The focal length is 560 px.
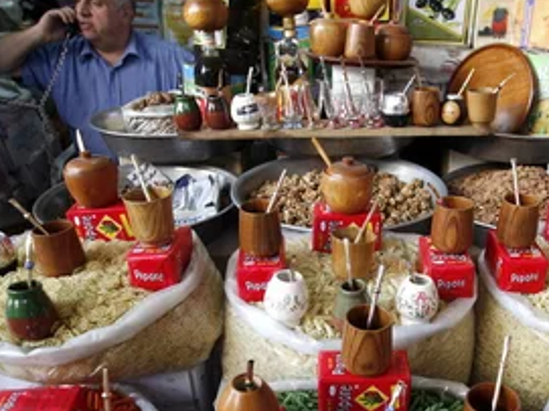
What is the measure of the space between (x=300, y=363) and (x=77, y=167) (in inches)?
31.0

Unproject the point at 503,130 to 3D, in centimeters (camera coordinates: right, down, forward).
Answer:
(87, -28, 207)

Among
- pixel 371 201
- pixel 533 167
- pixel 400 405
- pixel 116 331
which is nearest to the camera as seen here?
pixel 400 405

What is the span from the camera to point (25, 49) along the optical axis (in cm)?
295

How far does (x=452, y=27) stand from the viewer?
2341 millimetres

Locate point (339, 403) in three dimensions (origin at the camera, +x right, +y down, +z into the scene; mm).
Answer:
(144, 436, 1180)

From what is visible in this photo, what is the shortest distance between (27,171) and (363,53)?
2.08 meters

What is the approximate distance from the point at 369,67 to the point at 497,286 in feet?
3.44

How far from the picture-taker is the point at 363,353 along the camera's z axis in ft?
3.61

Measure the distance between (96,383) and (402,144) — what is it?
1294 millimetres

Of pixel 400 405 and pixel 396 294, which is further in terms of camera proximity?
pixel 396 294

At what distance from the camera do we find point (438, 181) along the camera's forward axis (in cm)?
199

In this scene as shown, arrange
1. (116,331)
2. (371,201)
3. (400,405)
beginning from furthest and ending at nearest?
(371,201) → (116,331) → (400,405)

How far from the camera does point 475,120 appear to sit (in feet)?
6.62

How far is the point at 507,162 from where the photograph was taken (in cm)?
216

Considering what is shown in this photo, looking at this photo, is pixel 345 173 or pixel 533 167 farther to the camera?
pixel 533 167

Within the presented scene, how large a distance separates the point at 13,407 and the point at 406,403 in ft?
2.76

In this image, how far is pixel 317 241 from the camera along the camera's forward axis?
164cm

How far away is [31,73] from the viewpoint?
10.2ft

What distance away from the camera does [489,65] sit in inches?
85.8

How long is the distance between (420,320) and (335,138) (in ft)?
2.85

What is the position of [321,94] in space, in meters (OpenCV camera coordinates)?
(0.19, -0.42, 2.21)

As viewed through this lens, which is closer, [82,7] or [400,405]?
[400,405]
